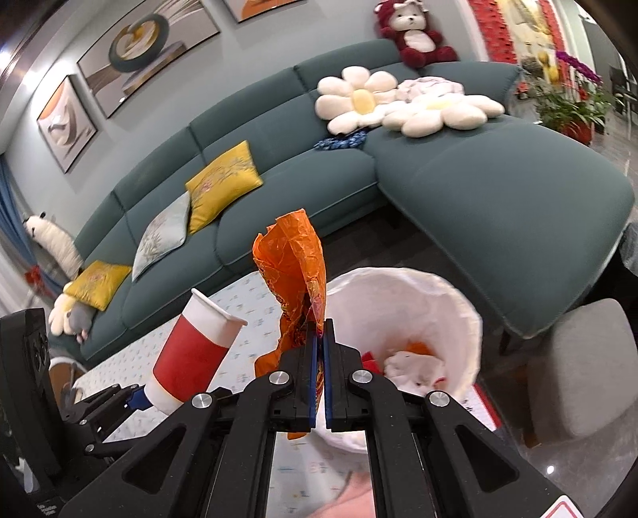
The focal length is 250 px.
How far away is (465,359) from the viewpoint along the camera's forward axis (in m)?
0.238

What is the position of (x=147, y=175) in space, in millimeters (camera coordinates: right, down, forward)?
(-1103, -594, 1214)

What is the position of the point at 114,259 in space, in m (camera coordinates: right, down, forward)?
(-1.465, -0.059, 1.308)

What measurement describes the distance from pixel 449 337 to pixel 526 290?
18.6cm

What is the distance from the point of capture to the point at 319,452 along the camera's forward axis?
24.5cm

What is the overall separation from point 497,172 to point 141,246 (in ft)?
4.870

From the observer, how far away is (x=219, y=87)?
112.8 centimetres

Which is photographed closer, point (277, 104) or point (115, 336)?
point (115, 336)

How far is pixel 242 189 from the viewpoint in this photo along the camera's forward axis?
999 millimetres

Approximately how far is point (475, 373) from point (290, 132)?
1338 mm

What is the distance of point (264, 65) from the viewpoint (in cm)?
111.7

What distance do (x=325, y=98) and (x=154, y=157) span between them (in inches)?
42.94

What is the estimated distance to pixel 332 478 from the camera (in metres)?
0.221

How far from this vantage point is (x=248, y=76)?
1.136 m

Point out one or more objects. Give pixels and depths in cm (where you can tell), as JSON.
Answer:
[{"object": "white-lined trash bin", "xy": [459, 318], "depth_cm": 27.6}, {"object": "teal corner sofa", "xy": [479, 179], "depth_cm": 48.5}, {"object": "crumpled orange snack wrapper", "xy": [295, 275]}, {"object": "grey stool", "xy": [582, 374]}]

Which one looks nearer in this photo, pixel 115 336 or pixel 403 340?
pixel 403 340

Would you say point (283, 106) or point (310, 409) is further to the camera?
point (283, 106)

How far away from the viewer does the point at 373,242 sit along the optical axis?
3.664 feet
